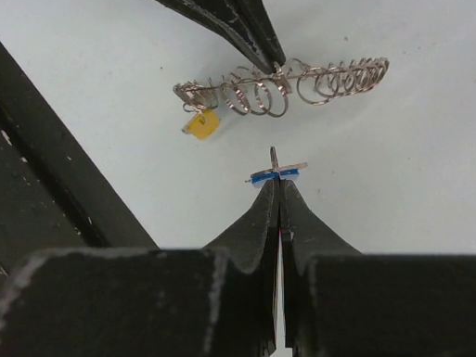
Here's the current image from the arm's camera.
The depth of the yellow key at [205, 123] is 30 cm.
